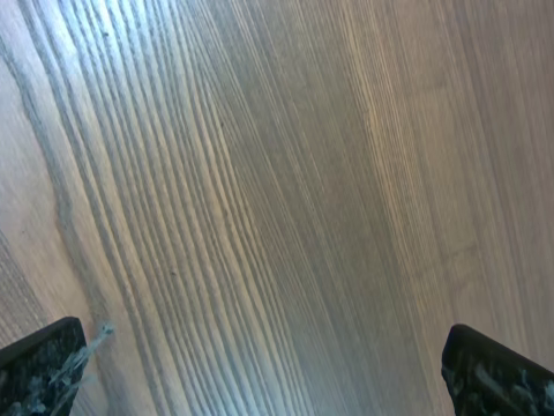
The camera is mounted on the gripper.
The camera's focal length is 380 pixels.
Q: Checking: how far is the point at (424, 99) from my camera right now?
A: Approx. 34.1cm.
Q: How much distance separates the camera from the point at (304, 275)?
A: Approx. 30.7cm.
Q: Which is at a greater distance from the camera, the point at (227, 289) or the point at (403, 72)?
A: The point at (403, 72).
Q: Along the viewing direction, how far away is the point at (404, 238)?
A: Approx. 34.7cm.
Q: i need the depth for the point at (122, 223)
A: Approx. 24.6cm.
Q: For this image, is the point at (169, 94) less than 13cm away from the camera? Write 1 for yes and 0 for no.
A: 0
